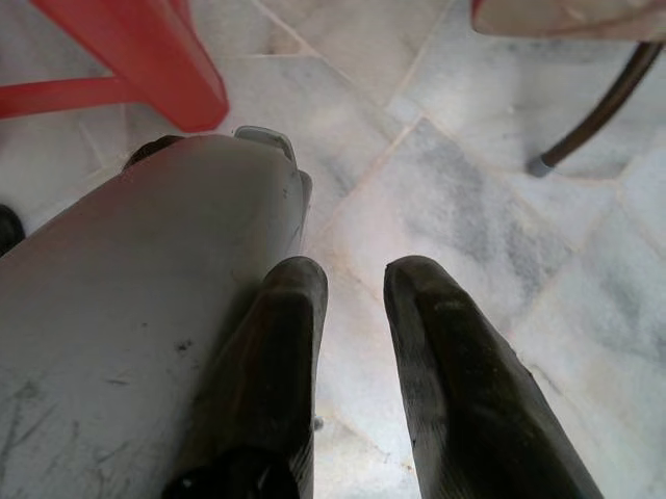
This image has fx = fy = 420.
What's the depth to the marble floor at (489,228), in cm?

56.5 centimetres, roughly.

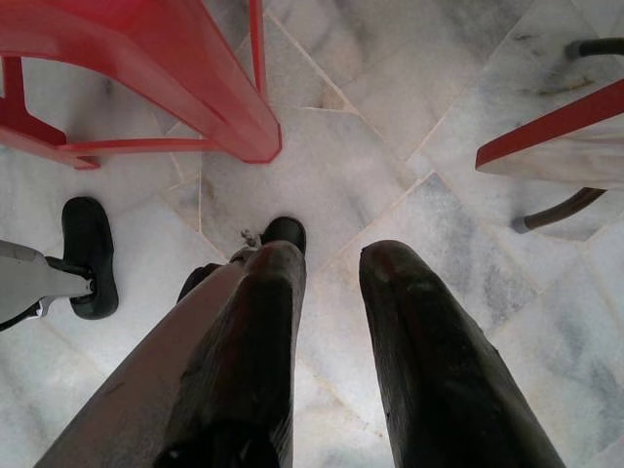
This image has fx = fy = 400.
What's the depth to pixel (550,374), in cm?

67.5 centimetres, roughly.

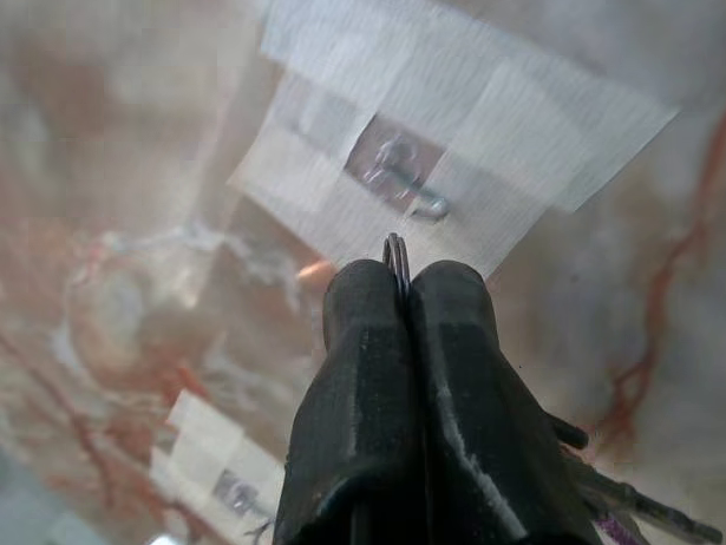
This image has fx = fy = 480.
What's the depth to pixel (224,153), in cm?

17.7 centimetres, roughly.

